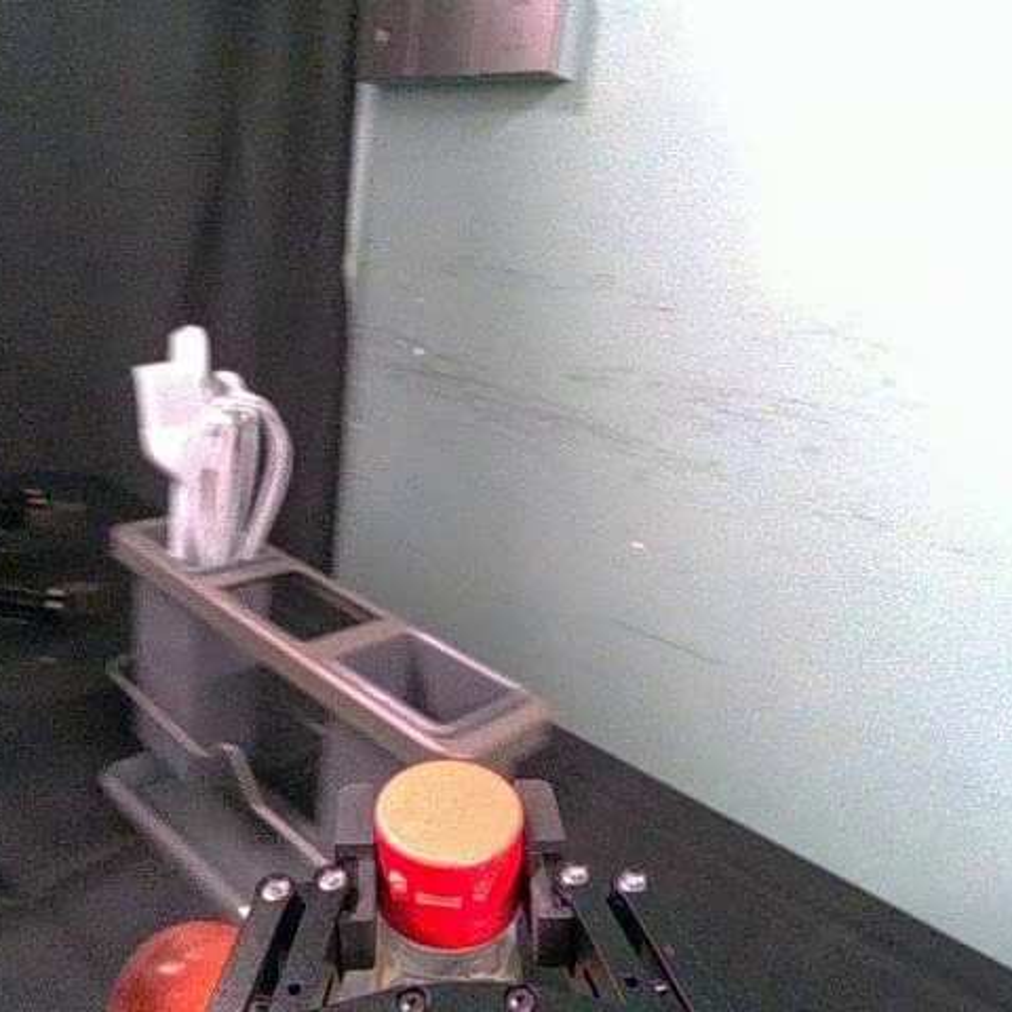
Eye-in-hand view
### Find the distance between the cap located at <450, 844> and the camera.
5.1 inches

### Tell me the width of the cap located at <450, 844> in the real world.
0.9 inches

